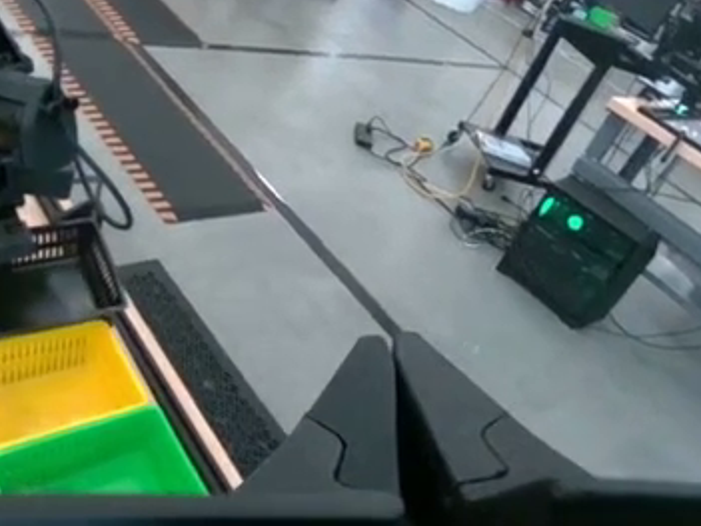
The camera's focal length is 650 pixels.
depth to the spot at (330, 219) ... 283.6 cm
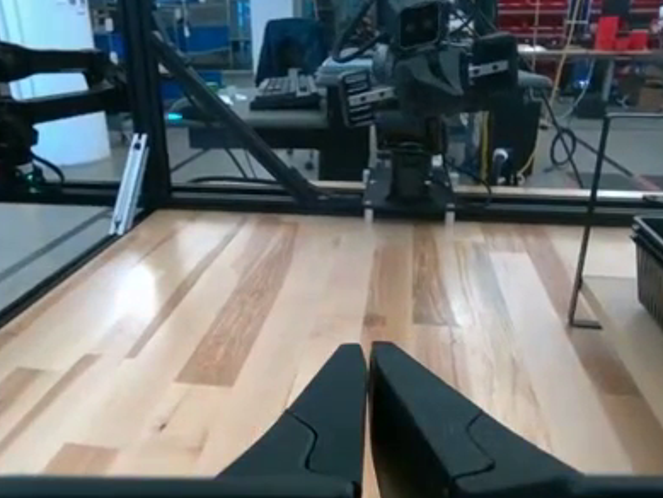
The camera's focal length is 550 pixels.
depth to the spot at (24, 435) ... 35.5 cm
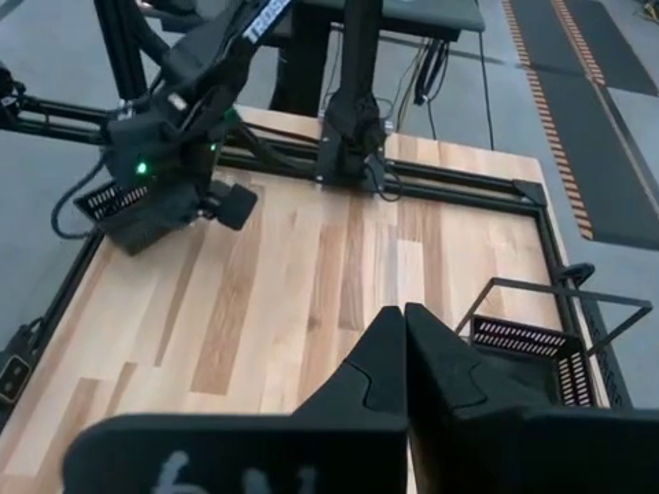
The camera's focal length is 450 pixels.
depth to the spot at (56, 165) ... 194.5 cm
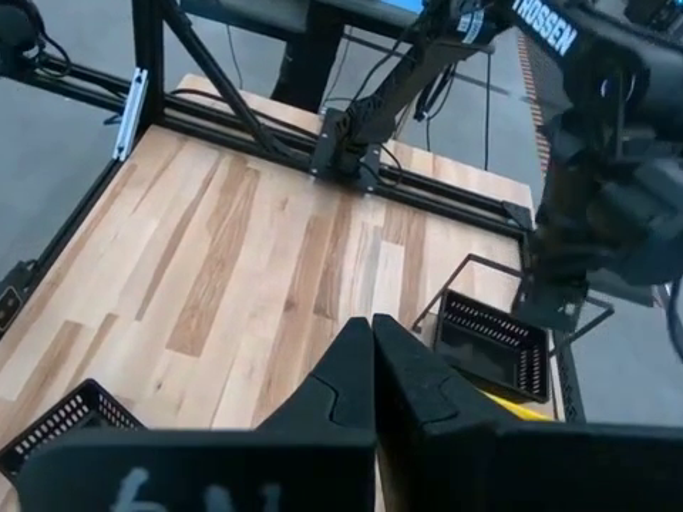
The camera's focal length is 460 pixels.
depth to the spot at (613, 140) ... 34.0 cm
